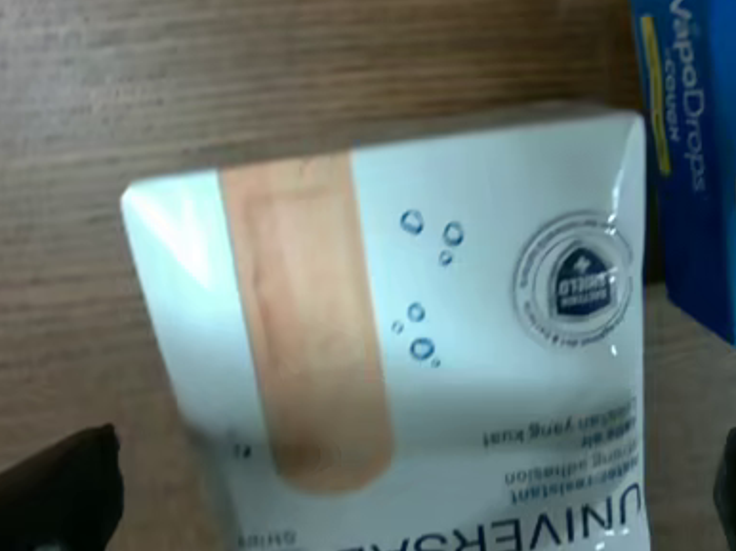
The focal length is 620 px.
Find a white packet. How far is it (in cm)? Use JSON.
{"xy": [393, 285], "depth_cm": 9.4}
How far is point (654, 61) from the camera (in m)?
0.123
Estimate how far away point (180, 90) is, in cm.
12.6
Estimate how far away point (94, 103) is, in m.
0.125
